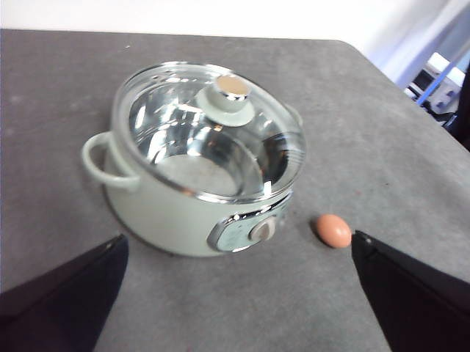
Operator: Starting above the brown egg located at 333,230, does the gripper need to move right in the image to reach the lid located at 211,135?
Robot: no
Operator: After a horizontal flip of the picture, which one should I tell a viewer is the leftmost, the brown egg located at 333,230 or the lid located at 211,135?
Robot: the brown egg
